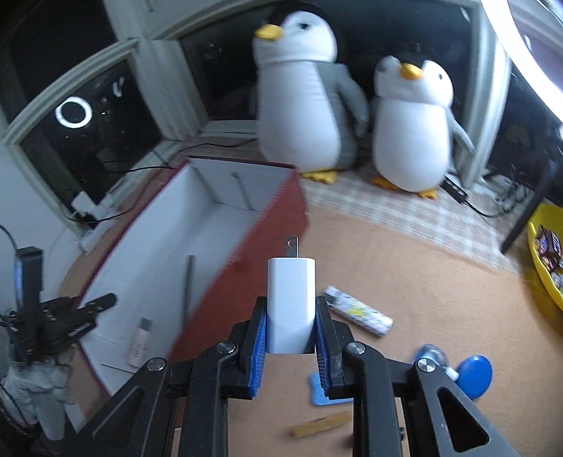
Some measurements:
Query: Work out how far point column 246, row 424 is from the camera's viewpoint. Measure in m. Roughly is fine. Answer in a sentence.
Result: I'd estimate 0.18 m.
Query: Report the depth value at point column 455, row 270. Measure in m. Roughly is fine. Answer in a sentence.
Result: I'd estimate 0.23 m.
Query: How far back from the lens is point column 190, row 343? Measure in m. Roughly is fine. Tell me briefly.
Result: Approximately 0.16 m.
Query: Estimate how far from the lens point column 199, row 295 is. Measure in m. Roughly is fine. Tell me briefly.
Result: 0.29 m from the camera.
Query: Please compare point column 393, row 280 and point column 151, row 257 and say which is nearer to the camera. Answer in a sentence.
Result: The nearer one is point column 393, row 280.
Query: How far are point column 393, row 280 and point column 95, row 231 from each other? Measure in m. Roughly is fine. Tell me briefly.
Result: 0.61 m
